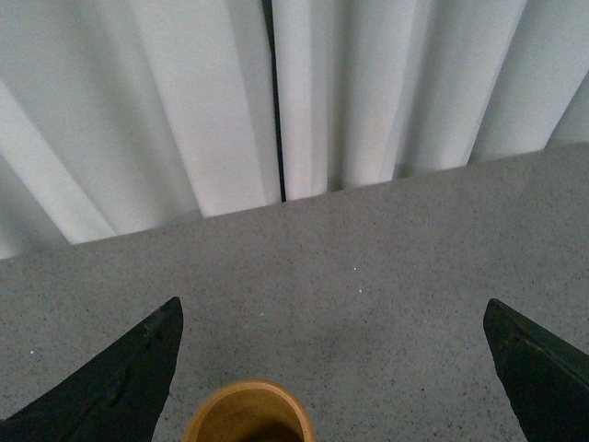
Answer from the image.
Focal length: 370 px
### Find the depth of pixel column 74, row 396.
6.4 centimetres.

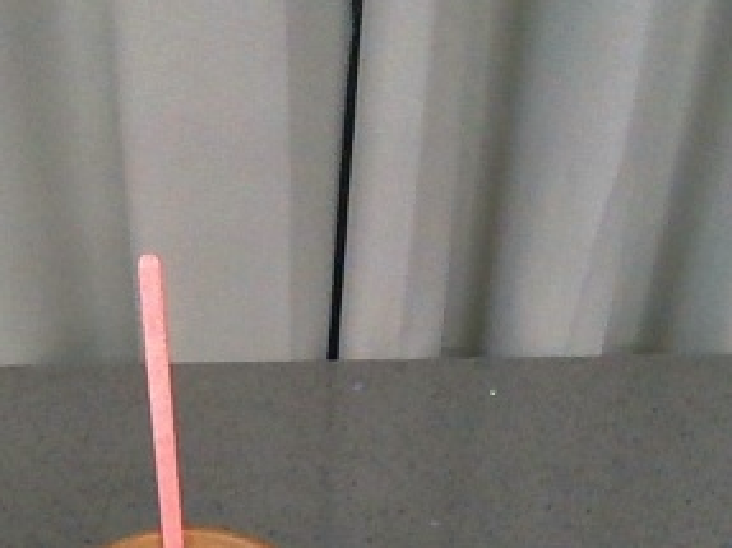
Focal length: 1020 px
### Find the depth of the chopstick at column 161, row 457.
30.2 centimetres.

